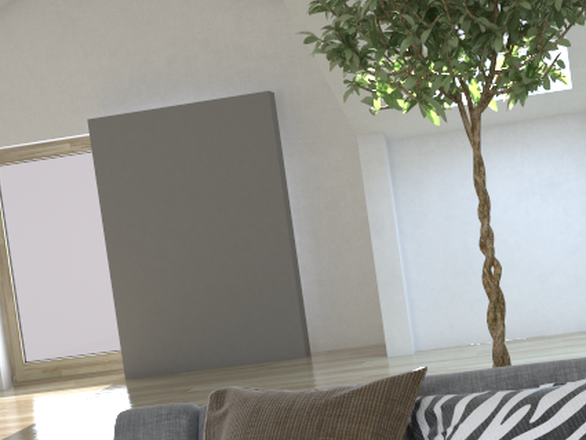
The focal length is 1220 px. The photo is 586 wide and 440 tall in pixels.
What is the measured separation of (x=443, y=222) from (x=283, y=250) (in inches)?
59.9

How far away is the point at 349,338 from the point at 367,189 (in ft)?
5.45

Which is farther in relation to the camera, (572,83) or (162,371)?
(162,371)

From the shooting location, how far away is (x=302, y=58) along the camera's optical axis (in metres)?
10.5

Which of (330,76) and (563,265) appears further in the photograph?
(563,265)

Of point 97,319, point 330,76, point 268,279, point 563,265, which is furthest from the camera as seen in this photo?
point 97,319

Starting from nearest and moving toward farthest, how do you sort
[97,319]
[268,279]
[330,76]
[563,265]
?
[330,76] < [563,265] < [268,279] < [97,319]

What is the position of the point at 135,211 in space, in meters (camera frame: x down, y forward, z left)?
(-0.07, 10.56, 1.33)

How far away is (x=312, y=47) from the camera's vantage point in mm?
8100

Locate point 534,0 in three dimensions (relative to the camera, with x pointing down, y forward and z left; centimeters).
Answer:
(-56, 310, -62)

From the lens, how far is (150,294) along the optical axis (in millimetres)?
10545

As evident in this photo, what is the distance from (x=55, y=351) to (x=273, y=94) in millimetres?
3145

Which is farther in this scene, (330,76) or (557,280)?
(557,280)

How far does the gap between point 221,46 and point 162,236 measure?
5.63ft

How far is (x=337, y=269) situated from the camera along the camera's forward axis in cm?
1048

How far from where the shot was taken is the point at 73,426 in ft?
26.4

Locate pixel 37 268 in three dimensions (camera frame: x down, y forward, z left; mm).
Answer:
(444, 11345, 2308)

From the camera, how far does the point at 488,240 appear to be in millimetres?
3273

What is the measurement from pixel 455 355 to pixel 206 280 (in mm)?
2524

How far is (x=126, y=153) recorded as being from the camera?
10.6m

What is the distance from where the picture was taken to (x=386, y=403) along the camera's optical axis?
273cm

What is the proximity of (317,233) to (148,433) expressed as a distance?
754 cm

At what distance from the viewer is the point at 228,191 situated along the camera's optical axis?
10.4 metres
